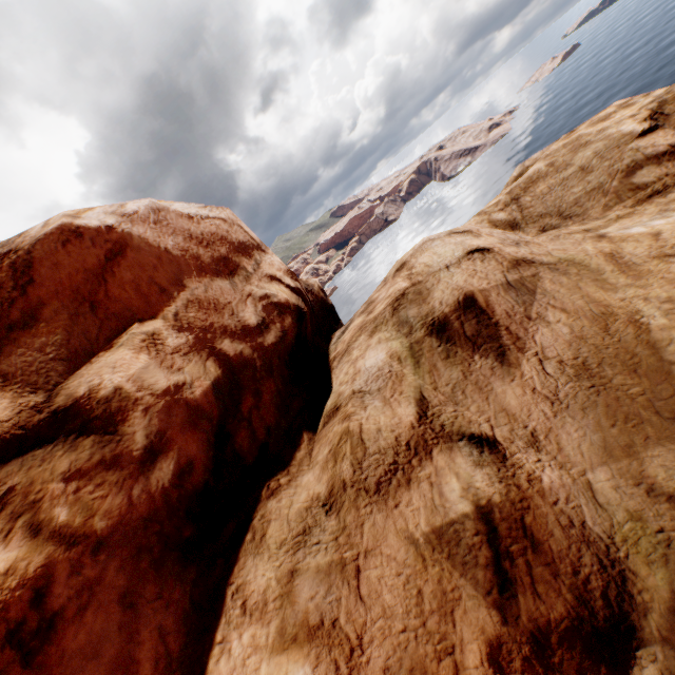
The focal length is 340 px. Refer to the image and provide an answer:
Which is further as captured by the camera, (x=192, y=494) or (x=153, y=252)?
(x=153, y=252)

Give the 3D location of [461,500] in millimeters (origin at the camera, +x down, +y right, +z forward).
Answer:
(1270, 966, 2631)

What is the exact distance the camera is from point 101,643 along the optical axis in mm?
2014

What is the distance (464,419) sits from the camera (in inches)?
128

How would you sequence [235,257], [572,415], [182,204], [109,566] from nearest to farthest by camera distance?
[109,566] → [572,415] → [235,257] → [182,204]

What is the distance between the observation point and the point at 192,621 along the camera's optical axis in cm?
233

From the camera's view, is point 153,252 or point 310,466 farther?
point 153,252

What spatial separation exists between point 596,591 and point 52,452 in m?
3.89

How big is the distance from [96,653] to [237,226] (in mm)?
5064

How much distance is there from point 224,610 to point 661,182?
6590mm

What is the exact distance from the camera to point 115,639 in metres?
2.04

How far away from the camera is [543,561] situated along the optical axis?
2.35 meters

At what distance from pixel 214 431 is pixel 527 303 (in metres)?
3.46

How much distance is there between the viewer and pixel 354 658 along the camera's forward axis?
84.6 inches

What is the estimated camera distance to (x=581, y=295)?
3.40m

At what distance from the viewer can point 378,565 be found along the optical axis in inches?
97.0

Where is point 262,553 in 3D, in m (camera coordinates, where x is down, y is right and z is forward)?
(1.70, -0.59, 2.65)

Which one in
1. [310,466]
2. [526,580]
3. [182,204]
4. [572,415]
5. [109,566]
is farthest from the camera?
[182,204]

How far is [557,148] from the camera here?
21.2 feet

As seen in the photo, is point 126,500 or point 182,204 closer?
point 126,500

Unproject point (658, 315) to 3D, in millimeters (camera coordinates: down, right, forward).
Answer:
(-182, 2697, 2834)

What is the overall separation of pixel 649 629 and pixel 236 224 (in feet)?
20.3

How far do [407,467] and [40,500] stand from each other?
2699mm
